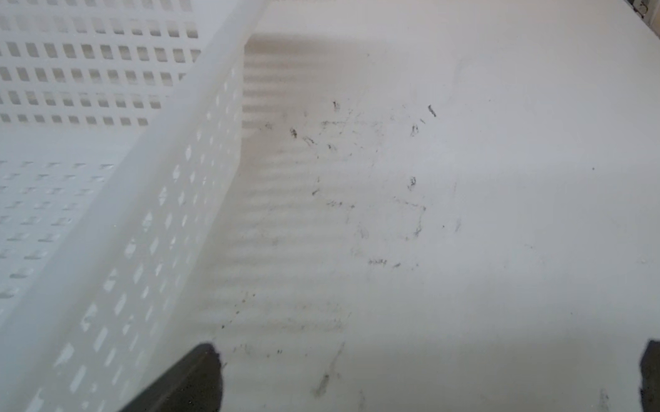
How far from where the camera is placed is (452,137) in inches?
10.72

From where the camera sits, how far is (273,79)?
1.106 feet

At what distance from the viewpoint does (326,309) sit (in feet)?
0.701

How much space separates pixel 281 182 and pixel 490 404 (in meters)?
0.158

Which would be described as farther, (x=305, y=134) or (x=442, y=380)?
(x=305, y=134)

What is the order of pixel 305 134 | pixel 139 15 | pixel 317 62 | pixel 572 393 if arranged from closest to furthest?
pixel 572 393 < pixel 139 15 < pixel 305 134 < pixel 317 62

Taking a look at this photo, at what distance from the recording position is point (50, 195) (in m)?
0.285

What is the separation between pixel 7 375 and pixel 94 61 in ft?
0.679

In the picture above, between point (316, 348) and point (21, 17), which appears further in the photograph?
point (21, 17)

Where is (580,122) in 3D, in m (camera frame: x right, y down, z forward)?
(0.177, -0.053, 0.264)

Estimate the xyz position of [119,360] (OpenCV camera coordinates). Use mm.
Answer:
(-67, 46, 174)

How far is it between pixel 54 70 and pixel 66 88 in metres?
0.011

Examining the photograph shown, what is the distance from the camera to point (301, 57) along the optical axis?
355 mm

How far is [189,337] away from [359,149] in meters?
0.131

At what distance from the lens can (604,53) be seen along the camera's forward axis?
310 millimetres

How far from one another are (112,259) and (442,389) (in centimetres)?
13.1

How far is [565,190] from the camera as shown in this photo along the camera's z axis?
233 mm

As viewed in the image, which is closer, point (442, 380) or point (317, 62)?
point (442, 380)

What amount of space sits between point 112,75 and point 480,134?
0.751 ft

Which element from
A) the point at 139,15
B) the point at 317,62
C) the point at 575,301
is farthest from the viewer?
the point at 317,62

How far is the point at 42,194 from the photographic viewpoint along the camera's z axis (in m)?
0.287

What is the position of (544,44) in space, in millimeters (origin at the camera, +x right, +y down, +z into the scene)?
(190, -134, 330)

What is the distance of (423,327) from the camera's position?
201mm
